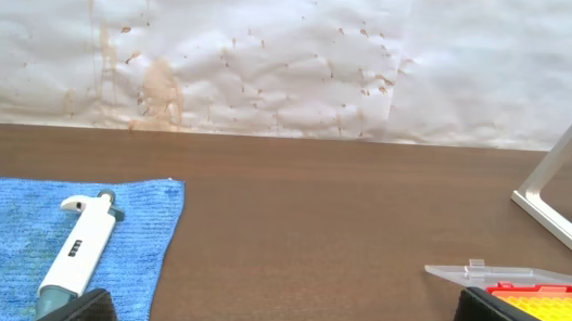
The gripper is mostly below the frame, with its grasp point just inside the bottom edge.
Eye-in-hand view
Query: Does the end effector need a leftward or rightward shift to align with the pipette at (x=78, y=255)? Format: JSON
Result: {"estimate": "left"}
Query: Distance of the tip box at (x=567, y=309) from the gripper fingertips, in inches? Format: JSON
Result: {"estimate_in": 10.8}
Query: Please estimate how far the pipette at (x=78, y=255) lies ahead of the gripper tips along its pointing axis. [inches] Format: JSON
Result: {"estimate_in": 5.8}
